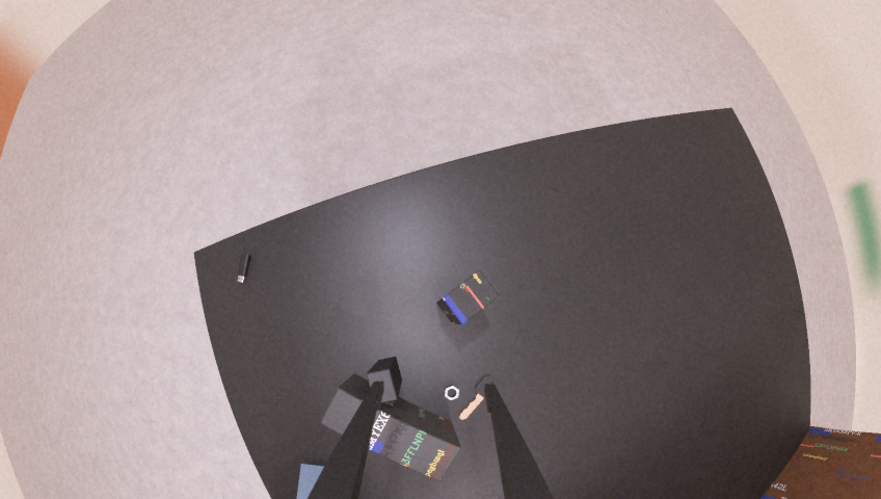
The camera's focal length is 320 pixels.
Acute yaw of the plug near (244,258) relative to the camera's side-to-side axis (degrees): 81
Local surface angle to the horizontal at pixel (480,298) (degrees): 0
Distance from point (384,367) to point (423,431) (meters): 0.058
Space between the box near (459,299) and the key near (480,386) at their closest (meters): 0.061
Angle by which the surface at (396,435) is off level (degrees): 0
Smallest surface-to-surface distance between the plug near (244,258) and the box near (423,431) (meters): 0.147
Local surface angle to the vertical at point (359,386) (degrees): 0
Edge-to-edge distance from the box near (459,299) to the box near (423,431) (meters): 0.087
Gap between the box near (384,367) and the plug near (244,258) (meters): 0.160
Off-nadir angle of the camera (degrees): 13
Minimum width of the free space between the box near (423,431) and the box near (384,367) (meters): 0.005
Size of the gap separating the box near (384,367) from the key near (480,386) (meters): 0.065
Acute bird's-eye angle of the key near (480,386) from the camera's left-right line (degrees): 50
